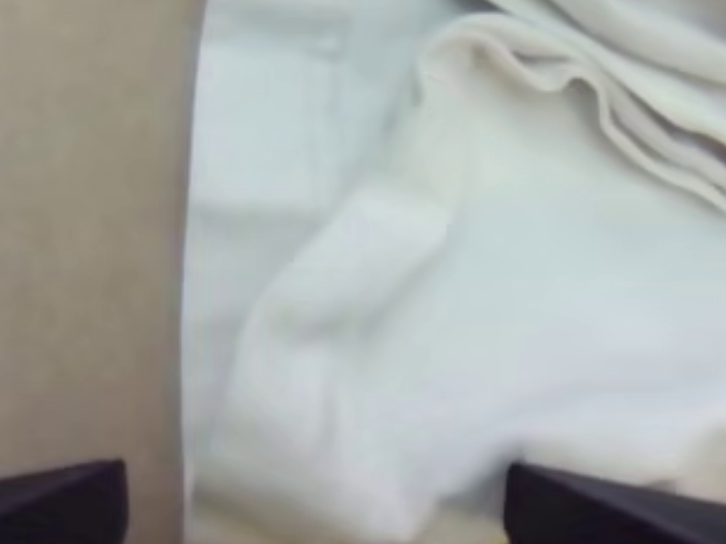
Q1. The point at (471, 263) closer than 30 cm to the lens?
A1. Yes

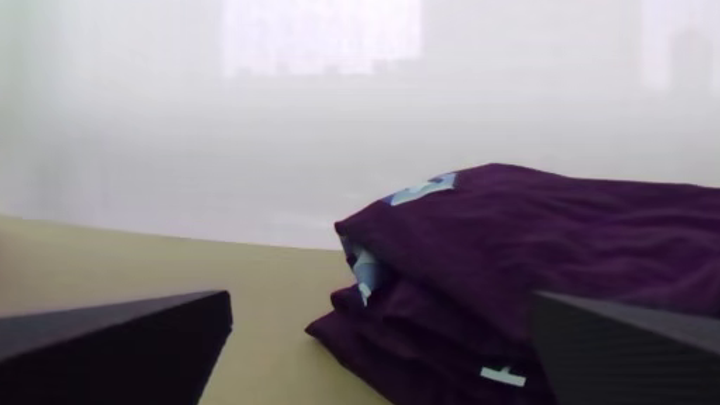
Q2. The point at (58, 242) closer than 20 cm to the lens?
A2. No

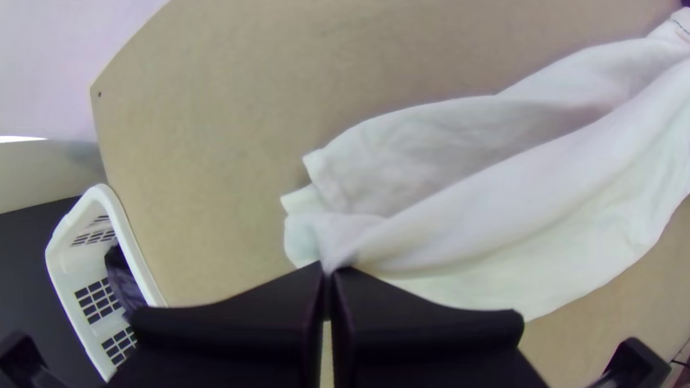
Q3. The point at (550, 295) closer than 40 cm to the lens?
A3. Yes

